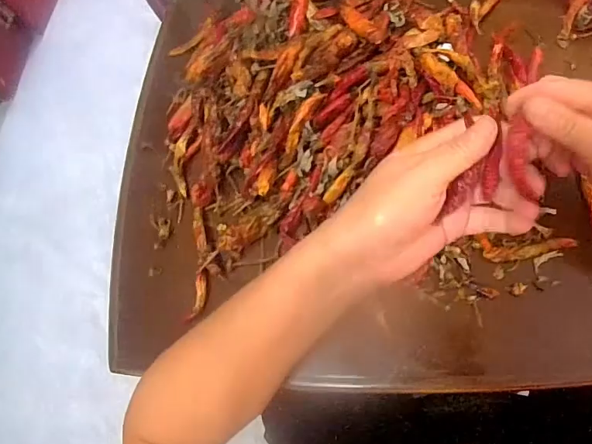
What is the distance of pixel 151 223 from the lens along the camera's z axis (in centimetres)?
41.2

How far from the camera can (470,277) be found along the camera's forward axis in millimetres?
327

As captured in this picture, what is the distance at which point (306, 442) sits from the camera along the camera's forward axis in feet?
1.639

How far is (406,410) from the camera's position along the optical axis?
1.536 feet

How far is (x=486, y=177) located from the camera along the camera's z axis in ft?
0.937

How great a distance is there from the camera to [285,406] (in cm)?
50.6
